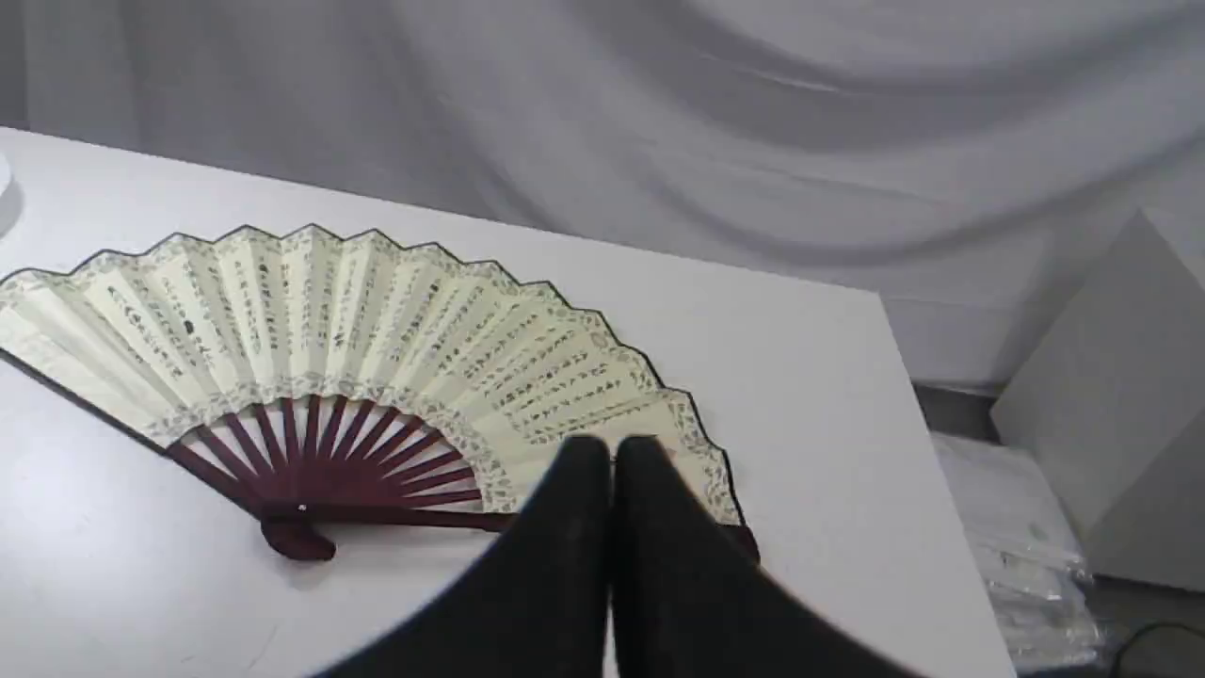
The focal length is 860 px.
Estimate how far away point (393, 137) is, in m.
1.539
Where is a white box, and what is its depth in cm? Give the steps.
Pixel: (1111, 404)
Edge pixels: (1097, 266), (1097, 573)
Size in pixels = 573 - 266 = 307 px
Actual size ~ 57.1 cm
Distance = focal length * actual size / size in pixels = 860 * 57.1 / 307 = 160.0 cm
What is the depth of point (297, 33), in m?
1.419
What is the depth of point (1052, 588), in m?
1.515
